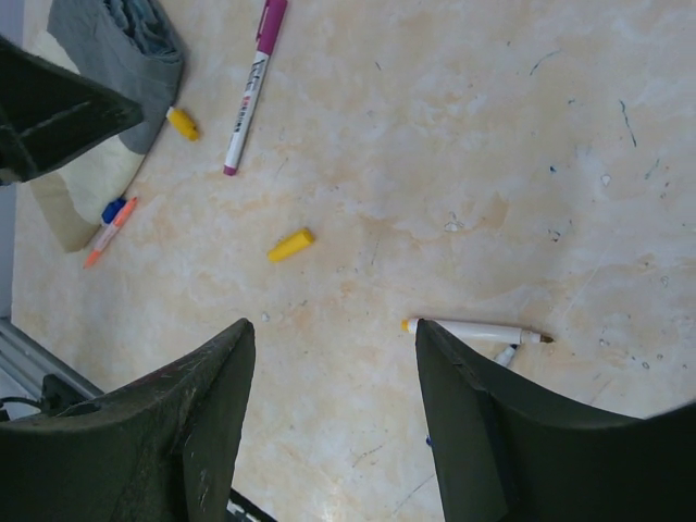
<question>If I tell a helper to swap the white pen @ [470, 332] with the magenta-capped pen @ [245, 114], in which direction would they carry the magenta-capped pen @ [245, 114] across the image, left or right?</question>
<answer>right</answer>
<question>If grasping right here misses the magenta-capped pen @ [245, 114], was the gripper too far to the right or left in the camera view?</question>
<answer>right</answer>
<question>Should a person facing the camera turn right to look at the white pen @ [470, 332]?</question>
<answer>no</answer>
